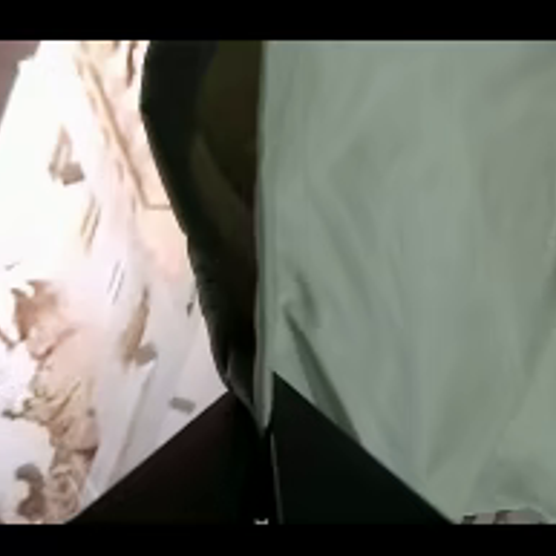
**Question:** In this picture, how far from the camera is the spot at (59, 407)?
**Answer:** About 7.7 inches

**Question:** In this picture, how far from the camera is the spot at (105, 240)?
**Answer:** About 7.5 inches

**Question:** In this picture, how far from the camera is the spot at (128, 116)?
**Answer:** About 7.2 inches

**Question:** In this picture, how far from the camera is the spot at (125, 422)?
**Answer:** About 8.2 inches

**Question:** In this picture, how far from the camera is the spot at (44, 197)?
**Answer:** About 7.0 inches

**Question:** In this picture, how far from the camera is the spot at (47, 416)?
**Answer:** About 7.6 inches

